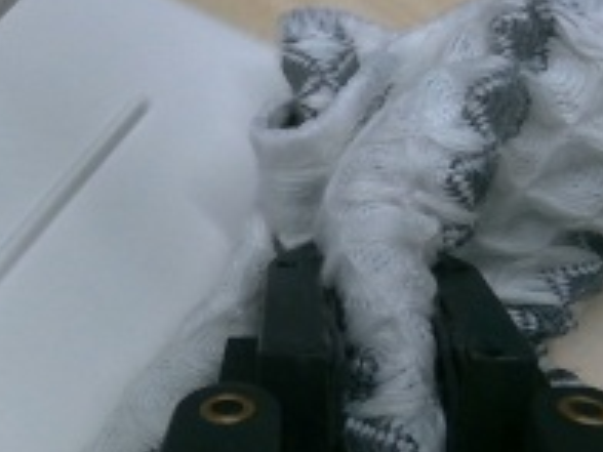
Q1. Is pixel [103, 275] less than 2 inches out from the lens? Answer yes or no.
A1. No.

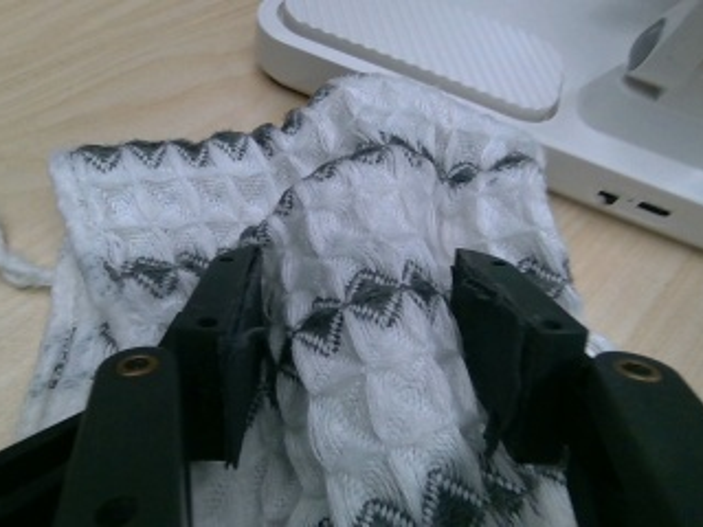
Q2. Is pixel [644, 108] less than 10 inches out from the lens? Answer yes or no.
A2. Yes.

